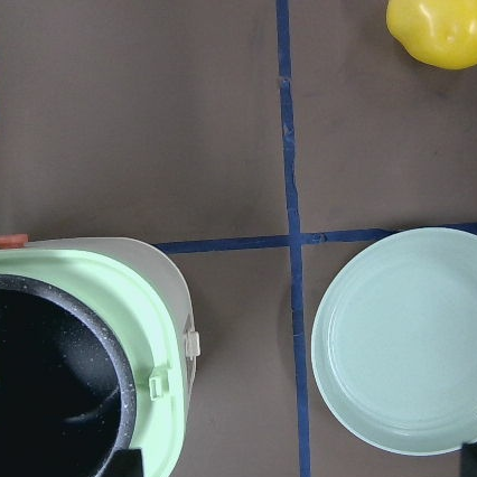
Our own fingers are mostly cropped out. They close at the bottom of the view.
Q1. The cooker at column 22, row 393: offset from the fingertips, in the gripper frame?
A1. The gripper should go 18.9 cm left, 5.5 cm down and 22.1 cm forward.

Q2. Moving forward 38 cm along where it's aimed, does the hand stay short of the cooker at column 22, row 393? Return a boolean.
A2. false

